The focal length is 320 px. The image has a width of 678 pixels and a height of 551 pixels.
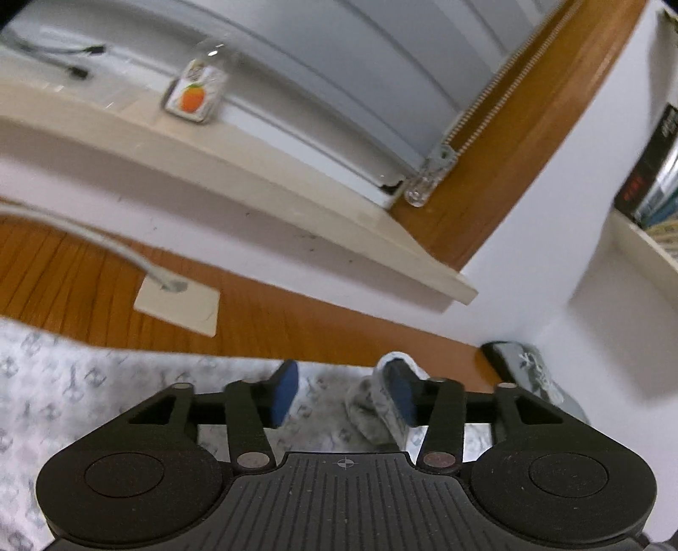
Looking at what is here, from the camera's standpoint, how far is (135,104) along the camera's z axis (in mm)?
170

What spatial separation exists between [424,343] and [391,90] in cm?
35.4

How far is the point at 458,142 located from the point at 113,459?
432 millimetres

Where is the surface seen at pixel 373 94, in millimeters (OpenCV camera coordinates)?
(31, -214, 299)

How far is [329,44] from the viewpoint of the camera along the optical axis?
0.800 feet

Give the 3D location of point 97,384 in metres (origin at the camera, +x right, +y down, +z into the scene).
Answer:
(-0.129, 0.049, 0.120)

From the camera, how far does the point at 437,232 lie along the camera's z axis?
376 mm

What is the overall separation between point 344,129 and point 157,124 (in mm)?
222

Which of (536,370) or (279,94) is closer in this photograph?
(279,94)

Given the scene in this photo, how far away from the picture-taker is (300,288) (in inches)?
13.71

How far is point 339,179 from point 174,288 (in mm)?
243

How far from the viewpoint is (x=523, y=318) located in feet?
2.15

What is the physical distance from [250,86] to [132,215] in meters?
0.17

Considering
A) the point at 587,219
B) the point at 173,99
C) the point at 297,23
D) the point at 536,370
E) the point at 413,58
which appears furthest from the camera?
the point at 536,370

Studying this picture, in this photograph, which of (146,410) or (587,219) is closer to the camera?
(146,410)

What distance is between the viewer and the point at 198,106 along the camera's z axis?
20.4 cm

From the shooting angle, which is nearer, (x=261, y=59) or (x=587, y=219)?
(x=261, y=59)

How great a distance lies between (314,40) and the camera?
0.778 feet

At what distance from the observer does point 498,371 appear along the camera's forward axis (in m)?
0.59

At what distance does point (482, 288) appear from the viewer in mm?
490

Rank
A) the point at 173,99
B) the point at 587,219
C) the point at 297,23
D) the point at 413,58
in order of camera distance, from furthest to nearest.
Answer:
the point at 587,219, the point at 413,58, the point at 297,23, the point at 173,99

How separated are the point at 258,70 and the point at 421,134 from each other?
0.689ft

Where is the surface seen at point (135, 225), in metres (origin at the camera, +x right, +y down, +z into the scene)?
(-0.185, -0.056, 0.229)
